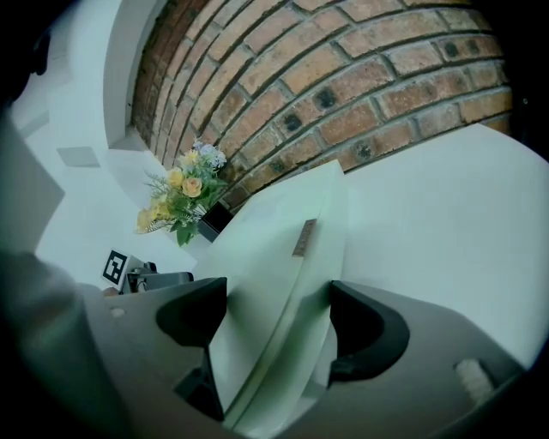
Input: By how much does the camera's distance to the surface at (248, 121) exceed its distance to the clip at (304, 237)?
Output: By about 14.8cm.
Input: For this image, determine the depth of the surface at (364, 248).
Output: Maybe 14.1cm.
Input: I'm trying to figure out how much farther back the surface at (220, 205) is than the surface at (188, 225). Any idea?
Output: The surface at (220, 205) sits 11.6cm further back.
